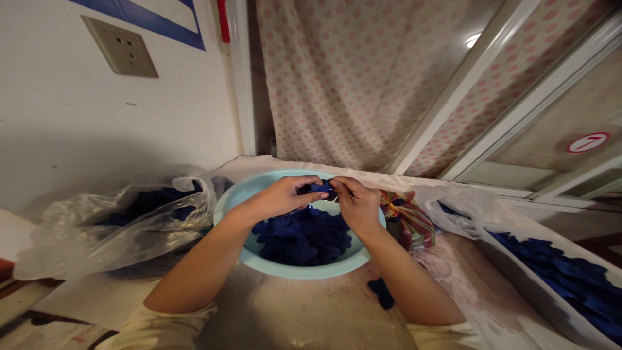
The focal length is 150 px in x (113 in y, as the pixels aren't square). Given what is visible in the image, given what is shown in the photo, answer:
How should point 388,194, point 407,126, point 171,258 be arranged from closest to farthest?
point 171,258 < point 388,194 < point 407,126

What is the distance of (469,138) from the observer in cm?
75.4

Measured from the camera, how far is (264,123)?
836 mm

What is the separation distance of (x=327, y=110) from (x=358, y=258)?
76.1 cm

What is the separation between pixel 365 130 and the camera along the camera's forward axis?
2.475 feet

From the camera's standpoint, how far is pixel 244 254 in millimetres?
224

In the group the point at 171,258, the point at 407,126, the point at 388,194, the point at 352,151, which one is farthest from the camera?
the point at 352,151

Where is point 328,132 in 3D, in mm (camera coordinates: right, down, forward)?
(117, -286, 767)

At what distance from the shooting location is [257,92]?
2.404 feet

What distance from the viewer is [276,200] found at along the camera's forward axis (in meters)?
0.197

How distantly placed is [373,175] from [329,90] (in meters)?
0.555

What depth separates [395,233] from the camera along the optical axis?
1.127ft

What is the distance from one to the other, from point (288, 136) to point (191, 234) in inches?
27.93

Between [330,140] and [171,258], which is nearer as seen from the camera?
[171,258]

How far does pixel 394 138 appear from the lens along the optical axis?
0.784 meters

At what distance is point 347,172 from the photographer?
74.0 centimetres

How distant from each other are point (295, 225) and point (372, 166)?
2.614 ft

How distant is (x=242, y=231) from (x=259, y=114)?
86.0 centimetres

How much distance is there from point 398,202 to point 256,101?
87.7 cm

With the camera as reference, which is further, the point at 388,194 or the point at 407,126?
the point at 407,126

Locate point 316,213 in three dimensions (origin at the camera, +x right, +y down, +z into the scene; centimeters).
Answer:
(3.3, 13.9, 41.4)

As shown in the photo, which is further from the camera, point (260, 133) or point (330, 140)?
point (260, 133)

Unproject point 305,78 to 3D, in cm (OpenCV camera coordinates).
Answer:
(0.3, -51.5, 61.1)
